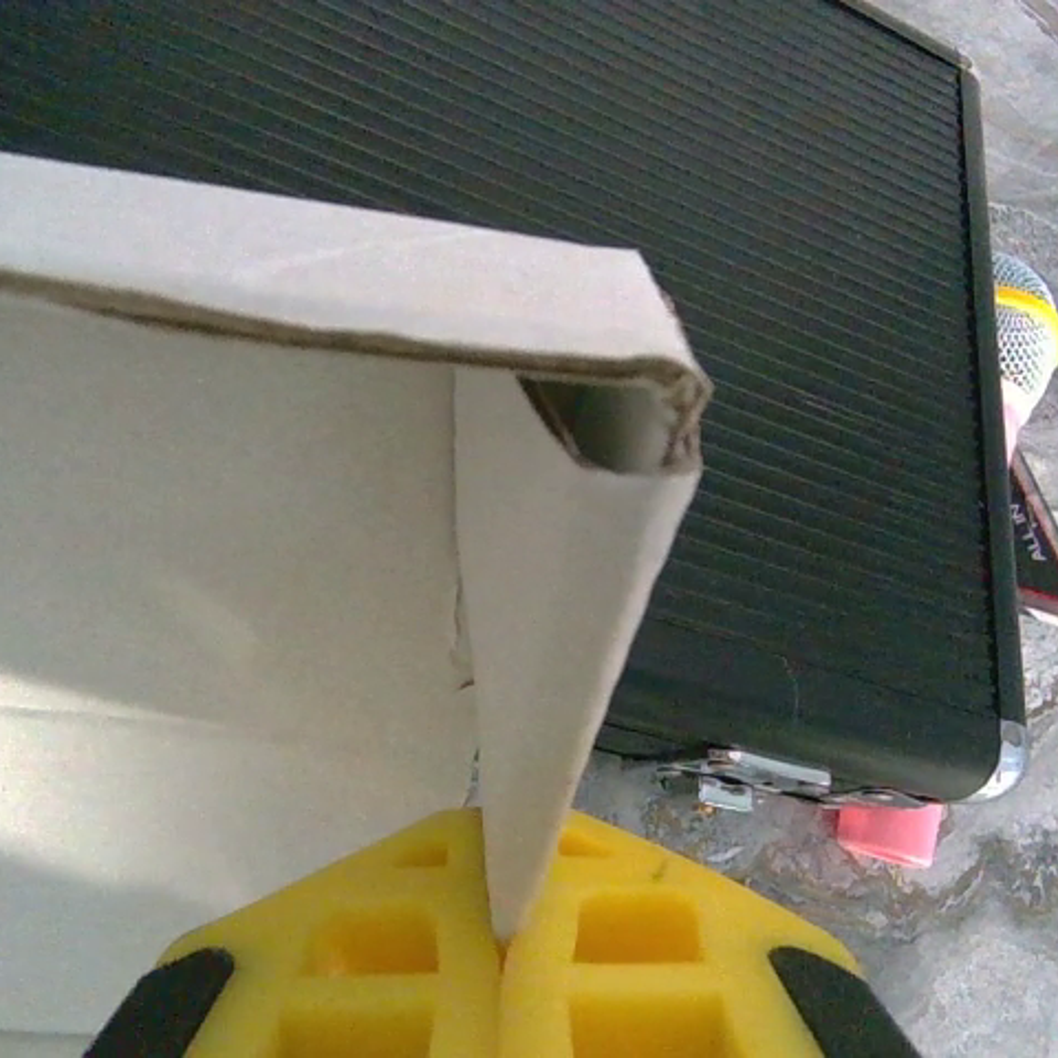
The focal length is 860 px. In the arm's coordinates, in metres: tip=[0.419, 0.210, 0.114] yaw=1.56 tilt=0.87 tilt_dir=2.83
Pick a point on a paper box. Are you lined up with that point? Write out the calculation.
Paper box: at (113, 552)
Where the gripper would land if it went straight down: (429, 860)
Offset right in the image ≈ -0.046 m
Offset up in the image ≈ 0.042 m
Image right, in the arm's axes = (cos(yaw), sin(yaw)) = (cos(1.56), sin(1.56)) = (0.011, 1.000)
Image up, in the arm's axes = (-sin(yaw), cos(yaw)) = (-1.000, 0.011)
Move = offset right × image right + offset up × image up = -0.046 × (0.011, 1.000) + 0.042 × (-1.000, 0.011) = (-0.043, -0.046) m
Goal = tip + move = (0.419, 0.210) + (-0.043, -0.046) = (0.376, 0.164) m
Length of the move = √((-0.043)² + (-0.046)²) = 0.063 m
Lined up (within 0.02 m)? 0.063 ≥ 0.02, so no
